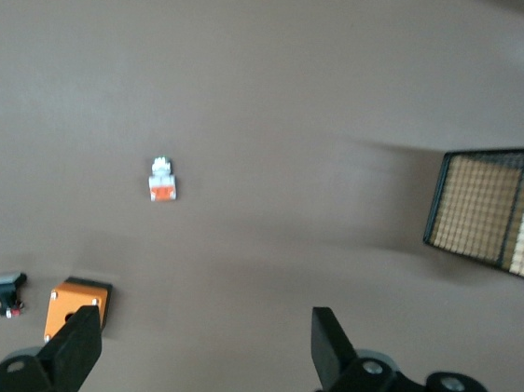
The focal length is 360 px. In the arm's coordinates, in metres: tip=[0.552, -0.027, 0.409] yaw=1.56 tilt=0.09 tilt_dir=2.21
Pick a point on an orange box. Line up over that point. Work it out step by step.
Orange box: pixel (75, 293)
Spot straight below the gripper: (203, 222)
Offset right in the image ≈ -0.186 m
Offset up in the image ≈ -0.090 m
Image right, in the arm's axes = (cos(yaw), sin(yaw)) = (cos(1.56), sin(1.56)) = (0.011, 1.000)
Image up, in the arm's axes = (-sin(yaw), cos(yaw)) = (-1.000, 0.011)
Move = offset right × image right + offset up × image up = -0.186 × (0.011, 1.000) + (-0.090) × (-1.000, 0.011) = (0.088, -0.187) m
New position = tip + move = (0.552, -0.027) + (0.088, -0.187) = (0.640, -0.214) m
Length of the move = √(0.088² + (-0.187)²) = 0.207 m
Lined up before the move (within 0.02 m)? 0.207 ≥ 0.02, so no
